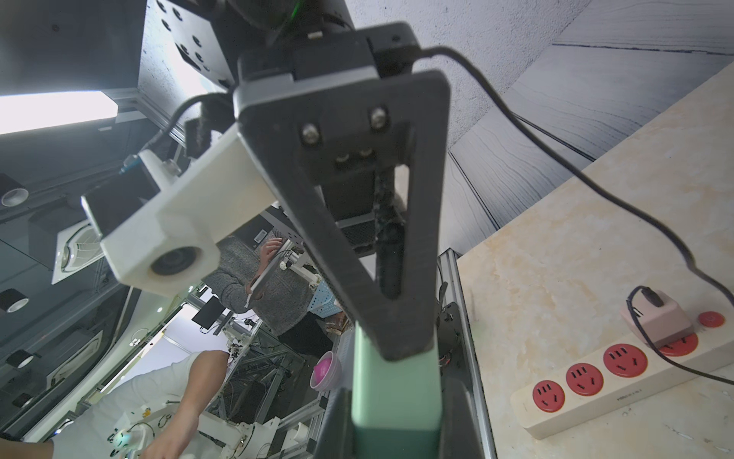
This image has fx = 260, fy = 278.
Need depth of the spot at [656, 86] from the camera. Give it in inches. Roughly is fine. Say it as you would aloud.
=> Nineteen inches.
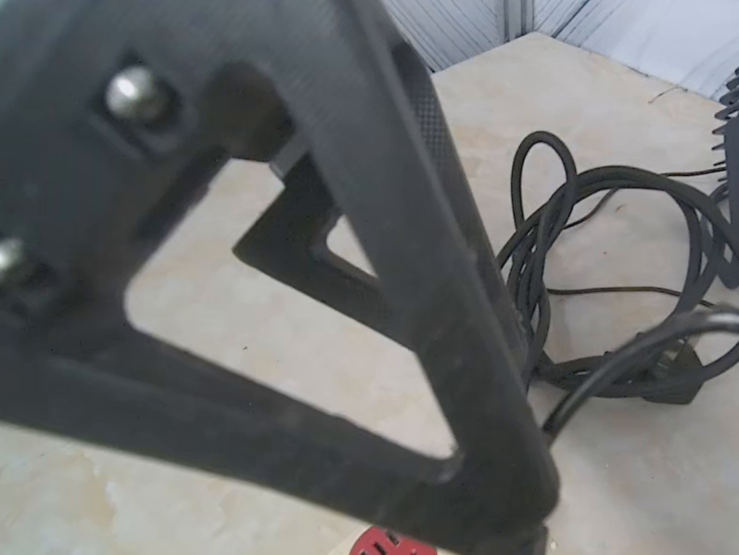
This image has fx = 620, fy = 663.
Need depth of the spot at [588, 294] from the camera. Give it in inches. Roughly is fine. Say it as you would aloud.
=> Fourteen inches.
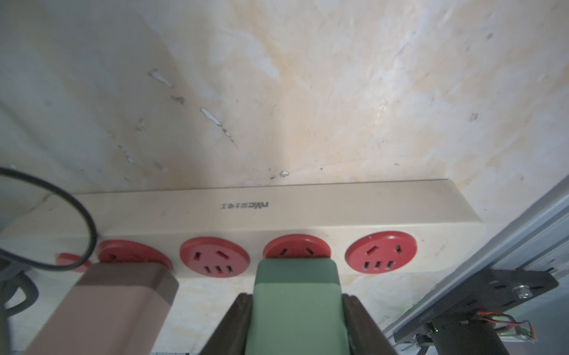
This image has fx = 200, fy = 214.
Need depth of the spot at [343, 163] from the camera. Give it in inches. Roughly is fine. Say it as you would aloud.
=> Four inches.
